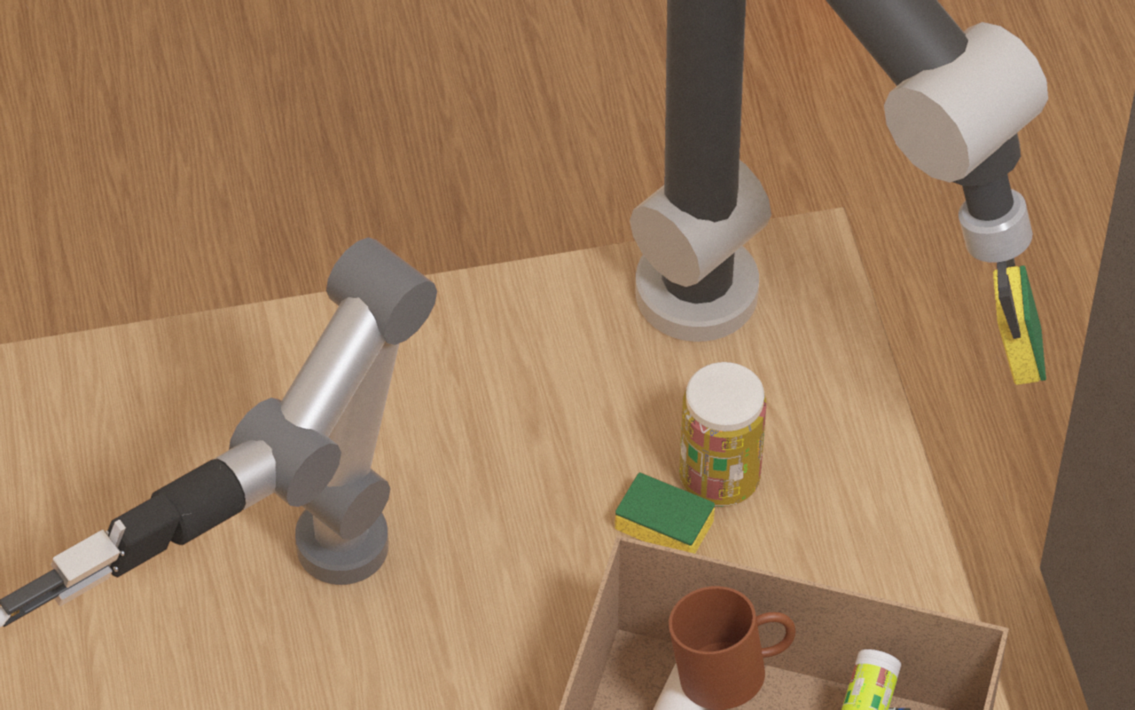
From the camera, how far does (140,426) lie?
12.524 ft

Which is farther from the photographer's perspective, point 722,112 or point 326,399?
point 722,112

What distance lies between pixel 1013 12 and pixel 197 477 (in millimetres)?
2335

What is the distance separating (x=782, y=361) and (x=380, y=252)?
1.979 feet

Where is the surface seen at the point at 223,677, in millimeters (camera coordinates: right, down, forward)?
(-354, 332, 3627)

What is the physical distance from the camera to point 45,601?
3284mm

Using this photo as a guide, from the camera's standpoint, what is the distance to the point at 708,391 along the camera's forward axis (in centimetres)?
365.8

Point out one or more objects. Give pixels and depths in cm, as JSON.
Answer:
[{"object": "sponge", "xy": [664, 515], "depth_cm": 370.8}, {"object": "jar", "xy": [723, 433], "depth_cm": 364.7}]

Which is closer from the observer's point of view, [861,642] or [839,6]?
[839,6]

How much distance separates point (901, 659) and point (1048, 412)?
1.40 metres

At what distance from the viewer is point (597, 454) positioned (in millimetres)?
3796

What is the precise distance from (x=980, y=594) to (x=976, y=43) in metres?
1.59

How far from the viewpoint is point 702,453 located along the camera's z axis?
12.079 ft

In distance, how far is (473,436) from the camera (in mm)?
3811

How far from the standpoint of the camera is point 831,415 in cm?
382.8

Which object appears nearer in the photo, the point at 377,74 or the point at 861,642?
the point at 861,642

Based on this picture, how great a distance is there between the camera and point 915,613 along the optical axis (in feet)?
11.42

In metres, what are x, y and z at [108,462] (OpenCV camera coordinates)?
(-0.494, 0.116, 3.788)
